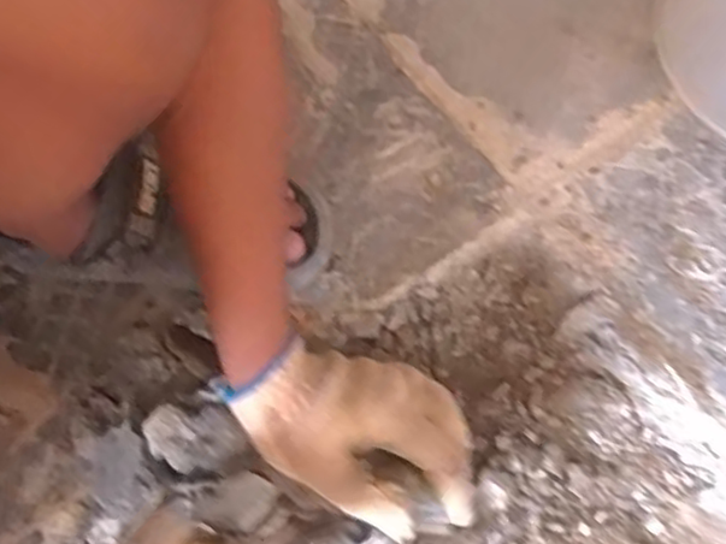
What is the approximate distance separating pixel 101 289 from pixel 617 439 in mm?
410

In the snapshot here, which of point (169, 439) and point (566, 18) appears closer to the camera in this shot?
point (169, 439)

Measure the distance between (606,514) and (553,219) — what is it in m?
0.228

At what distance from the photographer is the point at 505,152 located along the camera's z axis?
0.634 metres

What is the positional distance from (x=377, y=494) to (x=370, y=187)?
0.266 m

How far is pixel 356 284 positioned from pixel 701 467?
0.288 meters

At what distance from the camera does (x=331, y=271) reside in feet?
1.964

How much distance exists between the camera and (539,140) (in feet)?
2.086

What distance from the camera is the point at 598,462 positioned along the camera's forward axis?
1.832ft

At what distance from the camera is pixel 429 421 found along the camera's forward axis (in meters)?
0.488

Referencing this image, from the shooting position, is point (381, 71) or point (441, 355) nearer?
point (441, 355)

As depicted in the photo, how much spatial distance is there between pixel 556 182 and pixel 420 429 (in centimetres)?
25.3

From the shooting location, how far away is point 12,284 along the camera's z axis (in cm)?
61.6

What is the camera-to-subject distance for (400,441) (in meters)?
0.476

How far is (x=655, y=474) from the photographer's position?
0.551 metres

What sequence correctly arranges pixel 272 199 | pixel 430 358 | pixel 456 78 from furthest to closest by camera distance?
1. pixel 456 78
2. pixel 430 358
3. pixel 272 199

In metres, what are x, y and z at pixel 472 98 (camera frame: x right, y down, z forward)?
(0.094, -0.150, 0.653)

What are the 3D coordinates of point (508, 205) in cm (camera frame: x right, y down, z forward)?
(11.8, -5.4, 61.0)

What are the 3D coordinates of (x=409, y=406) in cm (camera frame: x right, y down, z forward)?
(3.0, 8.6, 49.1)

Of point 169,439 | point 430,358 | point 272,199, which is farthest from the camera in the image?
point 430,358

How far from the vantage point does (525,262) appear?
0.611 metres

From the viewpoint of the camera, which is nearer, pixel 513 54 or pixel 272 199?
pixel 272 199

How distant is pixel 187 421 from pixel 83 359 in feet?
0.394
